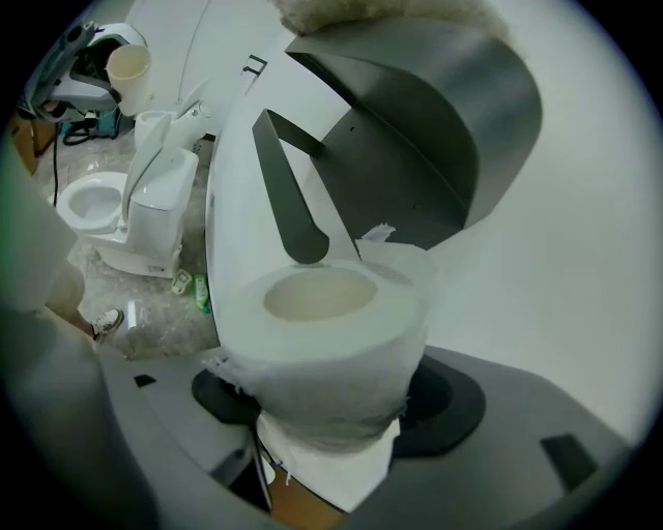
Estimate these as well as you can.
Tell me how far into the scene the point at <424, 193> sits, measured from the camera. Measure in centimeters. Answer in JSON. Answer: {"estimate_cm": 9.5}
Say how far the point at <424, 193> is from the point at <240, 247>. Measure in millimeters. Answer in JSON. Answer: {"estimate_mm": 381}
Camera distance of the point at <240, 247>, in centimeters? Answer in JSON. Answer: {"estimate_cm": 34.7}
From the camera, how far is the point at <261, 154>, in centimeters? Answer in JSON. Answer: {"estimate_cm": 9.1}
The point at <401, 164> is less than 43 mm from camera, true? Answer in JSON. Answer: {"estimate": false}
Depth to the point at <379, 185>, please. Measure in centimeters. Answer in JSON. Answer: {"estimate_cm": 11.7}
